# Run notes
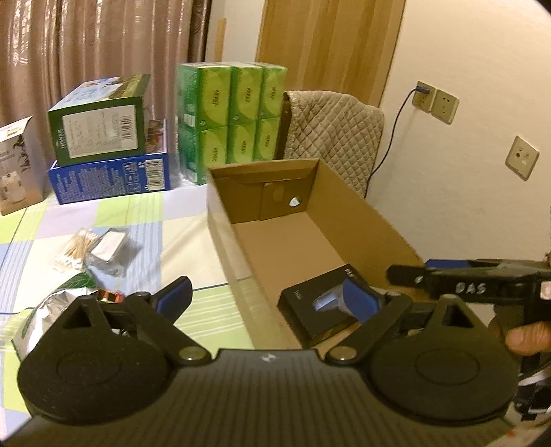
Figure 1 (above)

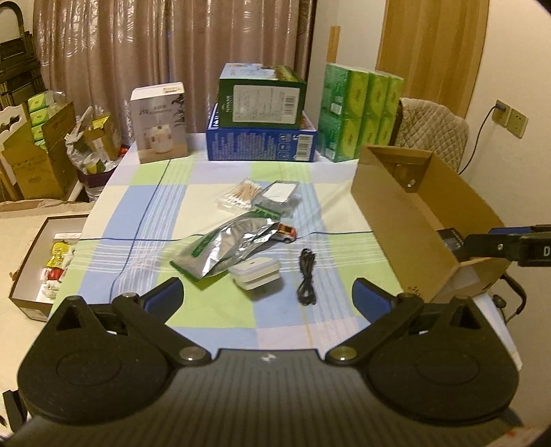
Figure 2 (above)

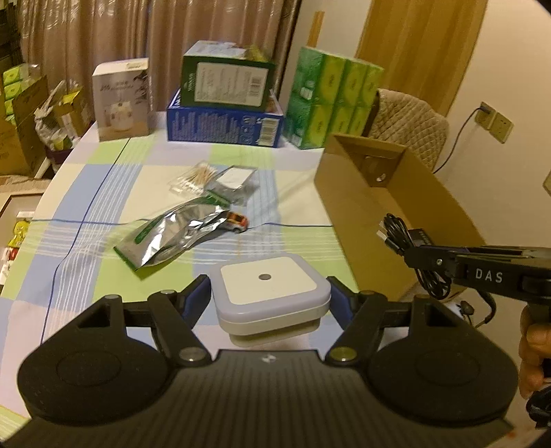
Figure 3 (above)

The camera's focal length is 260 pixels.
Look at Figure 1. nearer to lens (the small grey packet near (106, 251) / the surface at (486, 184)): The small grey packet near (106, 251).
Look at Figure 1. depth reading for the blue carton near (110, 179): 46cm.
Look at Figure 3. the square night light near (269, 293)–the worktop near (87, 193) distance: 47cm.
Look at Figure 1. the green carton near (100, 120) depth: 38cm.
